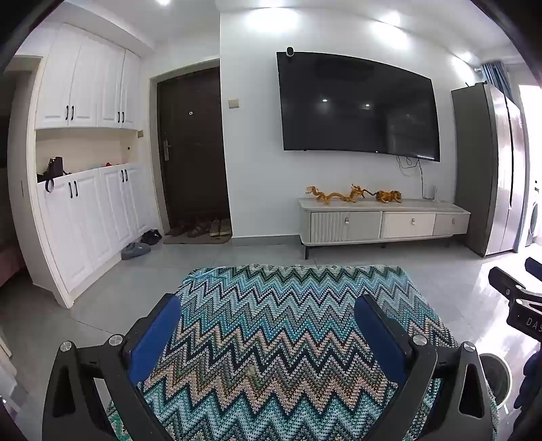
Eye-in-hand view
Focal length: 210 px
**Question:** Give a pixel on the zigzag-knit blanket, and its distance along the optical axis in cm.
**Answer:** [280, 339], 33 cm

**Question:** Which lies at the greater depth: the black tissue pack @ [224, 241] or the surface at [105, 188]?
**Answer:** not in view

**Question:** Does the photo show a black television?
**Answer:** yes

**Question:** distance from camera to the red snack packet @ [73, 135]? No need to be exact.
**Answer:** not in view

